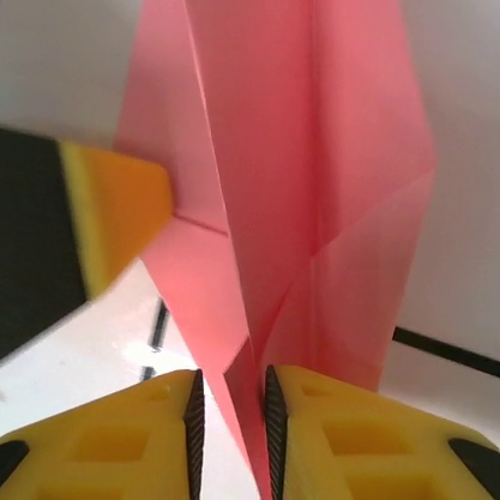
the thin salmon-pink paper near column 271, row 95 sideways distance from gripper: right: 1 cm
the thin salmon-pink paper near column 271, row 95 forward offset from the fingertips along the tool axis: 5 cm
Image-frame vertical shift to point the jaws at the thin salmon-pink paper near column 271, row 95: up
